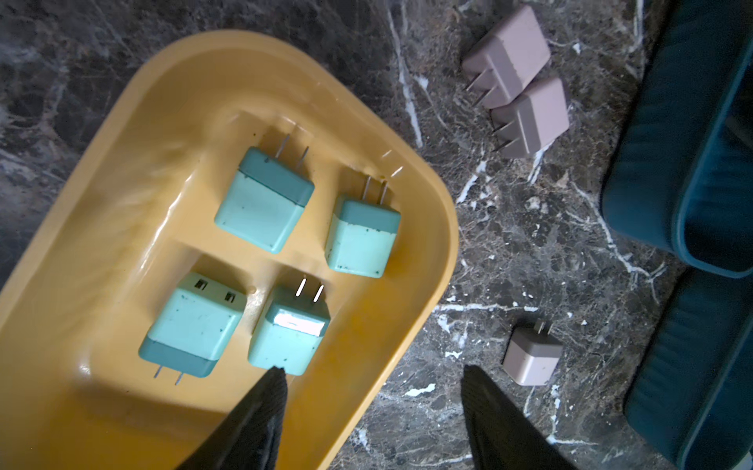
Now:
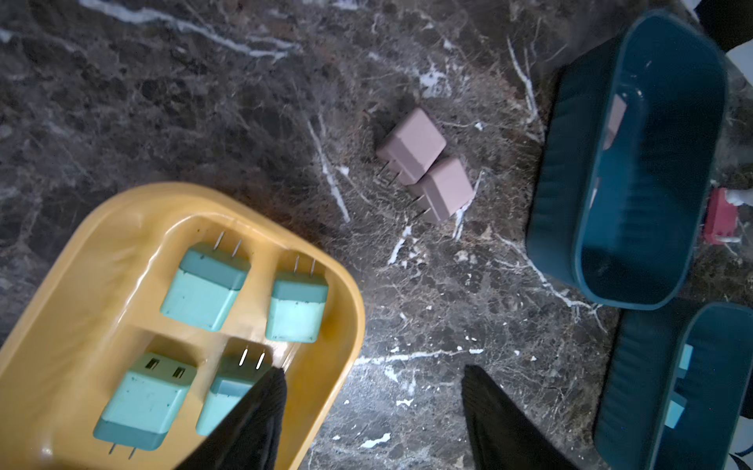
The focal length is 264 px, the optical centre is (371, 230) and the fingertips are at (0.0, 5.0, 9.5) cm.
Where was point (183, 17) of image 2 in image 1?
out of view
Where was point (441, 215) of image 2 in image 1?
[531, 147]
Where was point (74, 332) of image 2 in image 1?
[113, 236]
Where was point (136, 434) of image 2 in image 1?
[186, 358]
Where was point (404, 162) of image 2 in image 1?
[501, 74]
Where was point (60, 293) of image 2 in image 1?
[97, 185]
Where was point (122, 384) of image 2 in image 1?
[170, 302]
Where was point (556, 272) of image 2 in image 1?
[639, 228]
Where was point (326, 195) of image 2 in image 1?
[400, 111]
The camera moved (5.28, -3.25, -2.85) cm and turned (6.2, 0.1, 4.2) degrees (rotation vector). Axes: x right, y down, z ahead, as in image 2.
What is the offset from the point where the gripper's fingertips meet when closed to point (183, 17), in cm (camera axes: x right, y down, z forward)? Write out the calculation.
Same point in image 1: out of view, so can't triangulate
Estimated depth ~ 18.2 cm
Right of the camera ~ -13.1 cm
Down from the camera ~ -13.8 cm
From the fingertips = (right, down, depth) - fingertips = (-13.1, -13.8, 18.2) - (0.0, 5.0, 9.5) = (-13.1, -18.8, 8.7) cm
Between the fingers? no
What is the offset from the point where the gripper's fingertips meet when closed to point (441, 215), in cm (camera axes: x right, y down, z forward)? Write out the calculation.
Same point in image 1: (531, 147)
Lens distortion: small
Corrected for the turn = (531, 147) rotated by (-6.2, -0.1, -4.2) degrees = (520, 167)
Parallax in x = 520 - 441 = 79 px
Pixels from centre = 520 - 371 = 149 px
Depth = (focal length * move right - pixels from centre * move ahead) / parallax = (264 * 5.28 - 149 * (-2.85)) / 79 = (1393.92 - (-424.65)) / 79 = 1818.57 / 79 = 23.0 cm
Right of the camera = (x - centre x) * depth / focal length = (441 - 371) * 23.0 / 264 = 6.1 cm
Down from the camera = (y - centre y) * depth / focal length = (215 - 230) * 23.0 / 264 = -1.3 cm
From the fingertips = (right, down, depth) - fingertips = (6.1, -1.3, 23.0) - (0.0, 5.0, 9.5) = (6.1, -6.3, 13.5) cm
Between the fingers? no
